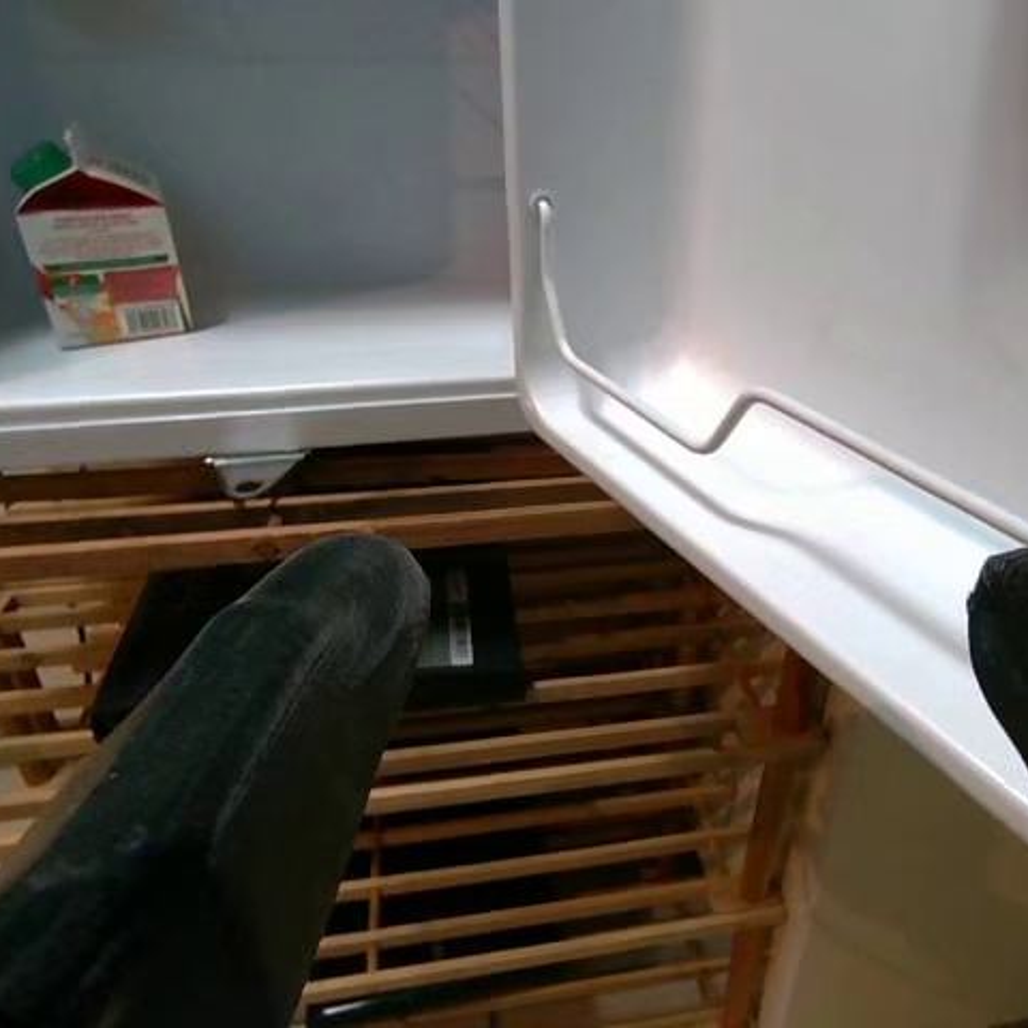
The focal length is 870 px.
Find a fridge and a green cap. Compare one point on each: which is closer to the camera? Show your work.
Fridge: at (887, 294), depth ≈ 23.5 cm
Green cap: at (43, 161), depth ≈ 43.9 cm
Compare the depths: 23.5 < 43.9
Answer: fridge
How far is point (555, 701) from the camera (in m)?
0.578
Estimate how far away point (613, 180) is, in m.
0.306
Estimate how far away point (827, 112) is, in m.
0.239
